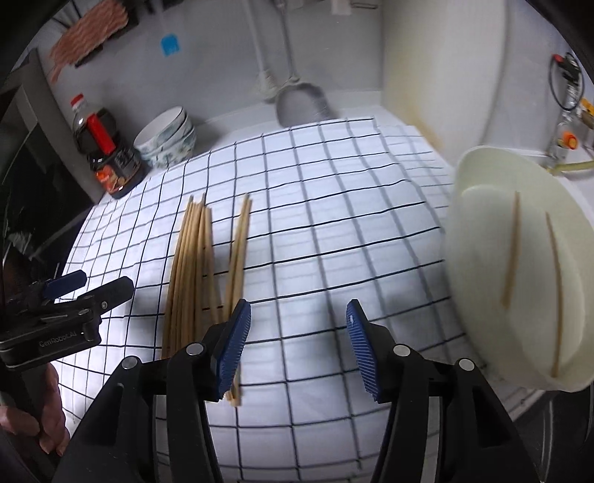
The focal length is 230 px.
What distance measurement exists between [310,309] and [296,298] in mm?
17

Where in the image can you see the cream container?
[520,268]

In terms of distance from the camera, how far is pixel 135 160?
0.370 metres

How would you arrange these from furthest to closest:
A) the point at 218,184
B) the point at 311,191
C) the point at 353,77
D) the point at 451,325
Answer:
the point at 353,77 → the point at 218,184 → the point at 311,191 → the point at 451,325

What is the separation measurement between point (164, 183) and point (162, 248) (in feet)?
0.474

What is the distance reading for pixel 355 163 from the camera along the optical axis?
302 mm

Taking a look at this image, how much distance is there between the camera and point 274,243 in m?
0.247

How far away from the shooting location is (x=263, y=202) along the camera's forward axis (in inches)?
11.22

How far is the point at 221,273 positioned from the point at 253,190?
0.127 m

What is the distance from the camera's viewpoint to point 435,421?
123 millimetres

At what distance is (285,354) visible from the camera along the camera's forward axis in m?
0.182

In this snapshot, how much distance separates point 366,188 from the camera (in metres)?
0.268

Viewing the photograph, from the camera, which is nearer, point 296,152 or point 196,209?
point 196,209

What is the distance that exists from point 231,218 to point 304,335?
6.71 inches

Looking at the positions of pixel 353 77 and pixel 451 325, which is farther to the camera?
pixel 353 77

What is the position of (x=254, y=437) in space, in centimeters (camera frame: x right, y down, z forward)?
(-3.6, 15.2, 14.0)

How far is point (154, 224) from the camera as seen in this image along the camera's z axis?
0.299 metres

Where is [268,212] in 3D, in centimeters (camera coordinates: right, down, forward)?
(-3.6, -4.9, 27.4)
